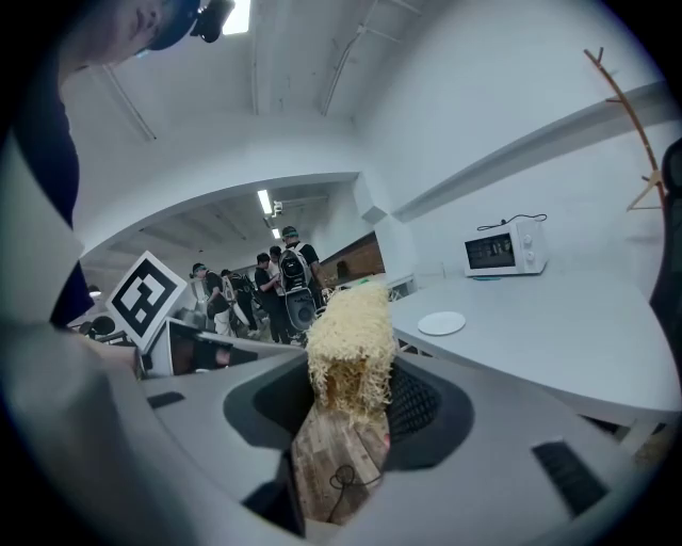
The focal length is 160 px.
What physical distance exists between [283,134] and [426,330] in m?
2.41

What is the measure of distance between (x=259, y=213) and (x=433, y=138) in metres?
5.08

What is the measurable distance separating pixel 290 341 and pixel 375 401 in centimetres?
244.6

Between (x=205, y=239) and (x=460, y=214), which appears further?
(x=205, y=239)

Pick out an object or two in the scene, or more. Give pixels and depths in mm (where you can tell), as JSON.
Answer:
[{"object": "plate", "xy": [442, 322], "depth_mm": 458}, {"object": "scrubber", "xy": [348, 342]}]

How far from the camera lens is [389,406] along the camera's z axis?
8.2cm

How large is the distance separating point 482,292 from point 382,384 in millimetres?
745

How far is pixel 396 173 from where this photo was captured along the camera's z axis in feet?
5.04

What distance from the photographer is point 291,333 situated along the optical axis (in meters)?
2.17

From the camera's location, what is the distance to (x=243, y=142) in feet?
4.66

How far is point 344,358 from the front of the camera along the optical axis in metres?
0.08

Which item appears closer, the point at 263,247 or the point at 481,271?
the point at 481,271

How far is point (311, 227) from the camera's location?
5787 millimetres

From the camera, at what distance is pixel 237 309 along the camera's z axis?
7.191ft

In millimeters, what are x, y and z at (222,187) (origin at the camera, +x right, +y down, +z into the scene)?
(-1326, -911, 1366)

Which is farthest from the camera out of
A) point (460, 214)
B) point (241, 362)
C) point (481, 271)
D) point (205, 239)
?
point (205, 239)

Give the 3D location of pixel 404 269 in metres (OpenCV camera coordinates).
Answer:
(0.707, -0.028, 1.858)

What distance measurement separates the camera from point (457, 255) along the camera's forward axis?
4.279ft
